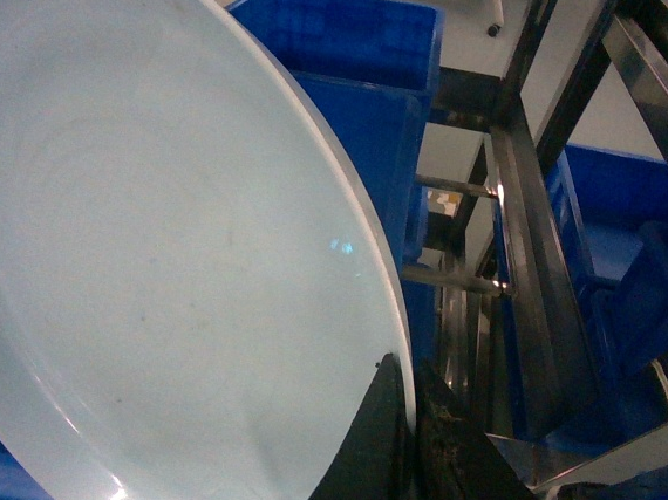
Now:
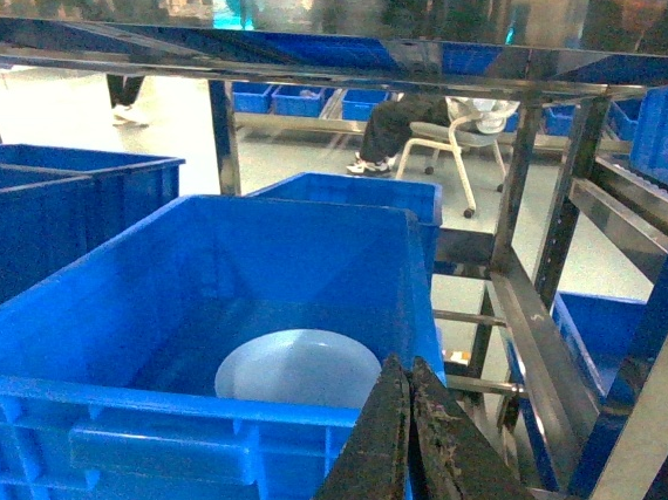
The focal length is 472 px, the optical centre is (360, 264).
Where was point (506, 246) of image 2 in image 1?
[513, 96]
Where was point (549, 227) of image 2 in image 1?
[568, 77]
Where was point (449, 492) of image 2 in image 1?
on the gripper
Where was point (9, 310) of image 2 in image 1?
out of view
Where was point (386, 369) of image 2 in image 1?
on the gripper
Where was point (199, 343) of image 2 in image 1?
hidden
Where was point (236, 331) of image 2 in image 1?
hidden
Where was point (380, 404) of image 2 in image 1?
on the gripper
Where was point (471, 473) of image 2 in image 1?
on the gripper
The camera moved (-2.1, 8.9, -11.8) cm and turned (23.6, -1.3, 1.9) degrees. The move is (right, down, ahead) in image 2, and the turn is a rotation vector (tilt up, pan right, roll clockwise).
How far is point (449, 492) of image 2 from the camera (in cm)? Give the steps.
In image 1: it moves with the camera, so can't triangulate
Depth ≈ 6.7 cm
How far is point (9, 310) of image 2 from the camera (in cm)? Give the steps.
In image 1: out of view, so can't triangulate
Depth ≈ 34.4 cm
